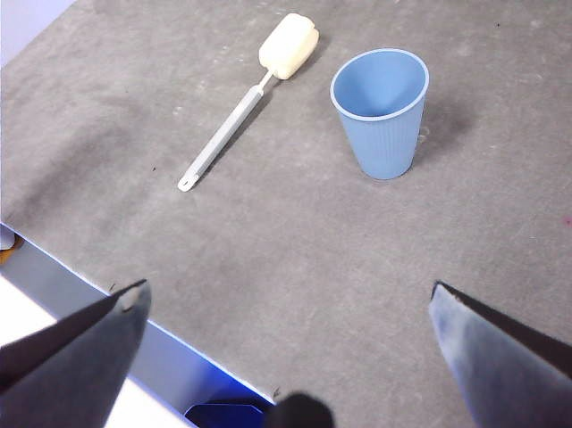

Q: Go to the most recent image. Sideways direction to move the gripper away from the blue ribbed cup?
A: left
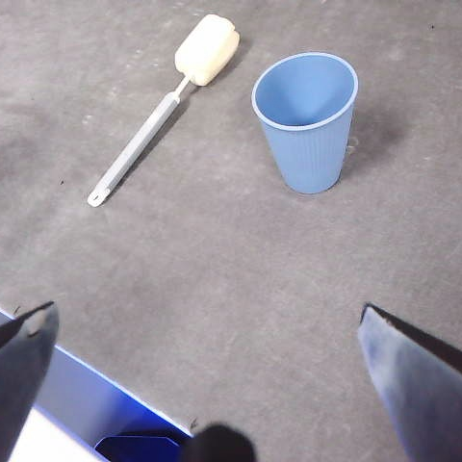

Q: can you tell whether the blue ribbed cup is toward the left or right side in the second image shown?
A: right
